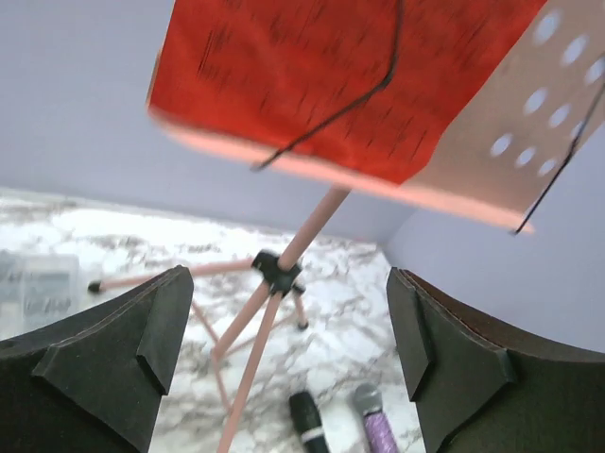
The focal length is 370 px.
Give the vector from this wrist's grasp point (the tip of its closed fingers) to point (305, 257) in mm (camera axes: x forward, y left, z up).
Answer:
(759, -7, -45)

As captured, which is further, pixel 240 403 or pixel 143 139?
pixel 143 139

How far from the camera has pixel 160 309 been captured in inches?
4.59

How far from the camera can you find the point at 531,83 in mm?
292

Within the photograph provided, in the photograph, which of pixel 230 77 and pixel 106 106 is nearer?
pixel 230 77

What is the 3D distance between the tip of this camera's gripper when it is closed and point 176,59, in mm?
127

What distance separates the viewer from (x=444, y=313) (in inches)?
3.72

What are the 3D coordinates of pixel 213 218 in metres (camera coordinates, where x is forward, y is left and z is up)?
(0.834, 0.208, 0.029)

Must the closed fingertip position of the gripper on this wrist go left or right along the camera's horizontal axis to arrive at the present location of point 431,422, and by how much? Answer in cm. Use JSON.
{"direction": "right", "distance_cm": 4.1}

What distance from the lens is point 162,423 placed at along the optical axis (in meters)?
0.50

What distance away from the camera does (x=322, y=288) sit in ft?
2.82

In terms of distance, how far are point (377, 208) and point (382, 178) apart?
73.3cm

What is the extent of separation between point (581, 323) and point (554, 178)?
48.8 cm

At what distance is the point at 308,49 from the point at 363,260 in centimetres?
85.1

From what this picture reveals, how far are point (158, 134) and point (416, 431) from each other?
73.4 cm

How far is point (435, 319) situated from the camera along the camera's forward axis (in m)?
0.10

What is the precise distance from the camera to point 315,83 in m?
0.23

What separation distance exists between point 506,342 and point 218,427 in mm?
553

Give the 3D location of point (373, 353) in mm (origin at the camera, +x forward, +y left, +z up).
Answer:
(797, -147, -264)

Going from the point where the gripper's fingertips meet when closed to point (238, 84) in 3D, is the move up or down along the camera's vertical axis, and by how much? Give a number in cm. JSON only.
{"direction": "up", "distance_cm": 10.1}

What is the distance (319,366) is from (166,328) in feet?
2.05

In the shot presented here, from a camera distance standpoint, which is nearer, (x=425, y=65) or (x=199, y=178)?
(x=425, y=65)

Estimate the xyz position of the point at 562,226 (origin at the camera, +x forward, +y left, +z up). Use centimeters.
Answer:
(76.1, -53.4, 1.1)

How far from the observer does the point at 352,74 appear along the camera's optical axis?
23.1 centimetres

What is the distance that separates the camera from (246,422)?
21.99 inches

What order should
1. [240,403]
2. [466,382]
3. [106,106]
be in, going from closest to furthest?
[466,382]
[240,403]
[106,106]

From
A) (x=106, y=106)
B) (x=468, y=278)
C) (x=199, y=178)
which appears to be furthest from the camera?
(x=468, y=278)
